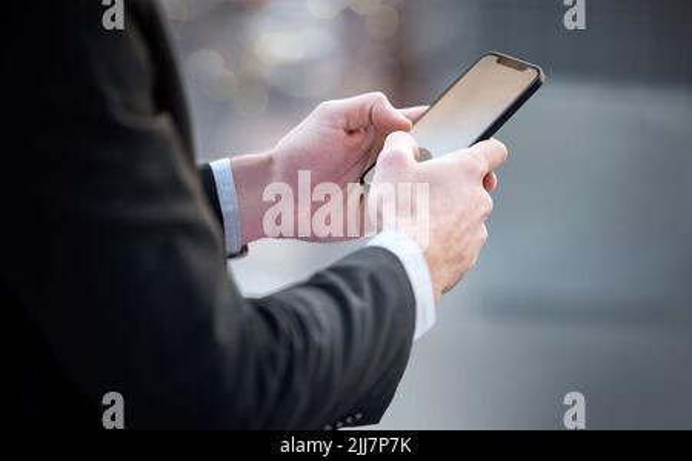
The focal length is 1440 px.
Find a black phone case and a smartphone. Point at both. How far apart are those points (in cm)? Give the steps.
Black phone case: at (502, 116), depth: about 98.2 cm
Smartphone: at (474, 105), depth: about 101.8 cm
Gap across the image: about 1.9 cm
Depth gap = 101.8 - 98.2 = 3.6 cm
Total distance = sqrt(gap across the image^2 + depth gap^2) = sqrt(1.9^2 + 3.6^2) = 4.1 cm
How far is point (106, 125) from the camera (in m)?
0.74
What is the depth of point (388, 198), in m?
0.86
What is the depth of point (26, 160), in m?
0.74
